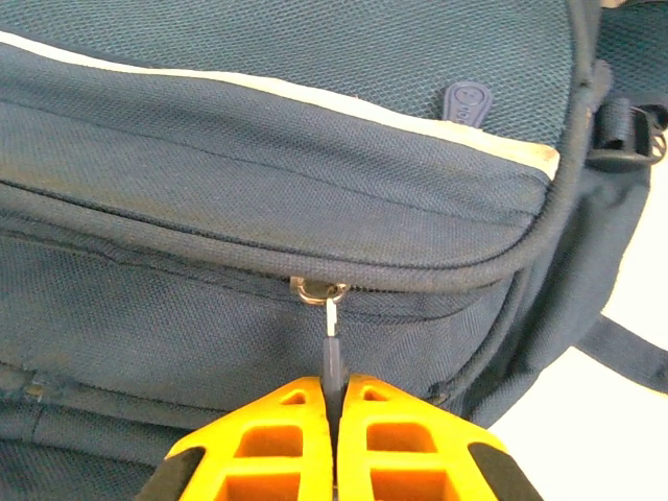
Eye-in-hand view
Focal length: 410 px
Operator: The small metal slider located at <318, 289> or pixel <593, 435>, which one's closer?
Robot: the small metal slider located at <318, 289>
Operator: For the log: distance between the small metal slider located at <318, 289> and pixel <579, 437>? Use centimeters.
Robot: about 15.4 cm
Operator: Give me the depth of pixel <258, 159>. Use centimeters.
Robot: about 9.6 cm
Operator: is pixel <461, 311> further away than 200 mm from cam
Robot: no
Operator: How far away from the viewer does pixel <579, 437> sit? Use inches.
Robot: about 6.9 in
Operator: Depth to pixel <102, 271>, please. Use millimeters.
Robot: about 104 mm
